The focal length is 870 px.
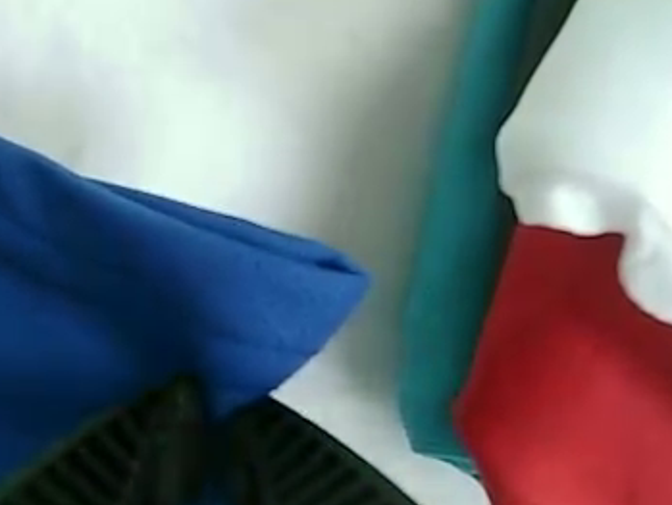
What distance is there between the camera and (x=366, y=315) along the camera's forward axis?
17.9 cm

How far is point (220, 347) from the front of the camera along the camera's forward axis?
0.429 feet

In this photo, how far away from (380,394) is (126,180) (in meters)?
0.068

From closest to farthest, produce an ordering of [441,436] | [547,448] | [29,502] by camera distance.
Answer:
[29,502] < [547,448] < [441,436]

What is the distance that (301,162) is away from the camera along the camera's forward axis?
0.584ft

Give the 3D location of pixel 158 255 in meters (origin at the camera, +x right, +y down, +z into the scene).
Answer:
(-0.027, 0.000, 0.129)

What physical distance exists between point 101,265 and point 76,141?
4.6 centimetres

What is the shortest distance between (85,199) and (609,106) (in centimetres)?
7.5

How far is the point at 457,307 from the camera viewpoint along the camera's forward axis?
0.161 metres

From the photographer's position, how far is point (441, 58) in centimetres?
18.4

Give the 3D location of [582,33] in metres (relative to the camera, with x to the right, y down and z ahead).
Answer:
(0.031, -0.027, 0.114)

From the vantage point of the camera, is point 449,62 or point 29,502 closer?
point 29,502

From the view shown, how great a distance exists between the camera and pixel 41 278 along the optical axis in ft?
0.456

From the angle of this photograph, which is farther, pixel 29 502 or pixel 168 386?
pixel 168 386

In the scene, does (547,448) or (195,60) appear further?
(195,60)

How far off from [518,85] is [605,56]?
57mm

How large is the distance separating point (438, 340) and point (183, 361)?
0.050m

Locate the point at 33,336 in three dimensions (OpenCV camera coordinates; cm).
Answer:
(-5.0, 1.4, 14.1)

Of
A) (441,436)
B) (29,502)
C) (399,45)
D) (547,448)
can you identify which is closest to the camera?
(29,502)

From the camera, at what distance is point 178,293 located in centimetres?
13.0

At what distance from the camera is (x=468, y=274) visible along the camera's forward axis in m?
0.161

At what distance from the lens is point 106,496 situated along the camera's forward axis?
10.2 cm

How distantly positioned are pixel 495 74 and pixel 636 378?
2.67 inches
